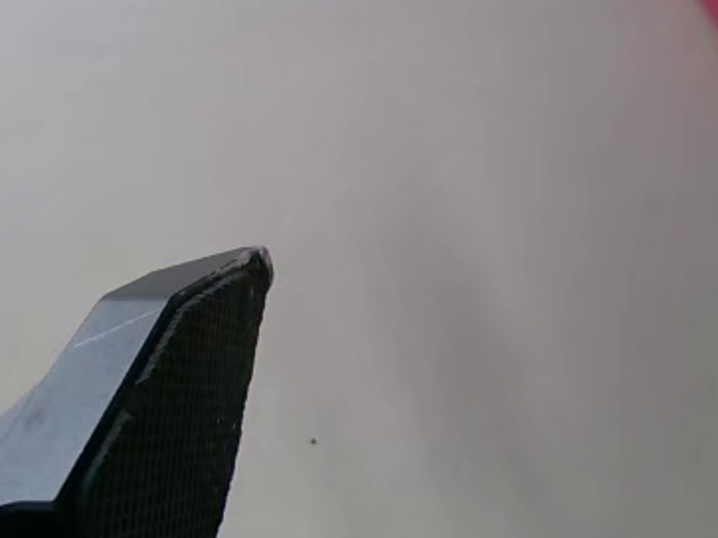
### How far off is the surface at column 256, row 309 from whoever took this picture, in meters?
0.099 m

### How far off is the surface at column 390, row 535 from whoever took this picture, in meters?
0.147 m

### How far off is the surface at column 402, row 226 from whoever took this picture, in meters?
0.168 m

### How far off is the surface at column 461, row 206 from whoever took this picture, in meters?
0.167 m

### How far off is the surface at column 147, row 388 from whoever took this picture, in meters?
0.069 m

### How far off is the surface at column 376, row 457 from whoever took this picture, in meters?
0.152 m

